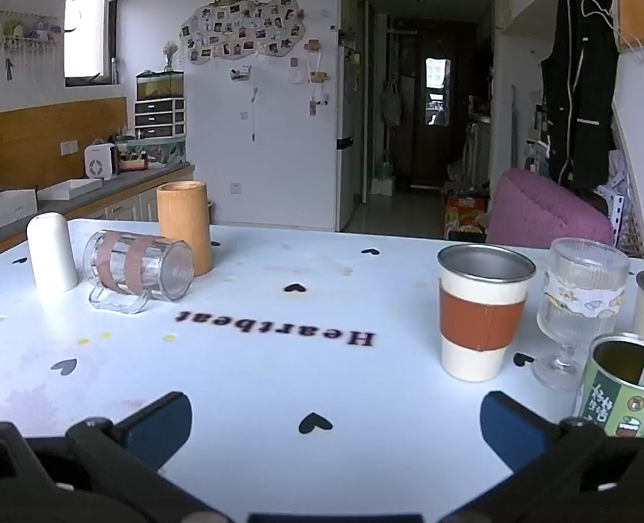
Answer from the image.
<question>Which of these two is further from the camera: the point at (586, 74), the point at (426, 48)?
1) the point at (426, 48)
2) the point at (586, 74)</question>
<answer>1) the point at (426, 48)</answer>
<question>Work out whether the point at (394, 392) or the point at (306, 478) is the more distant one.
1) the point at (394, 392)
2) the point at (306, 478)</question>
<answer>1) the point at (394, 392)</answer>
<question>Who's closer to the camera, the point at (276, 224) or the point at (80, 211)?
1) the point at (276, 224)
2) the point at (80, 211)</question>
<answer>2) the point at (80, 211)</answer>
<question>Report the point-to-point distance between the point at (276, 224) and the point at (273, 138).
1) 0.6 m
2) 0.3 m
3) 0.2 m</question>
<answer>1) 0.6 m</answer>
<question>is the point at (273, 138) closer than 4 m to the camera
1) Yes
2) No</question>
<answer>1) Yes</answer>
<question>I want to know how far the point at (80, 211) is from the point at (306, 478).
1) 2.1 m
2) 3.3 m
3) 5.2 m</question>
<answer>1) 2.1 m</answer>
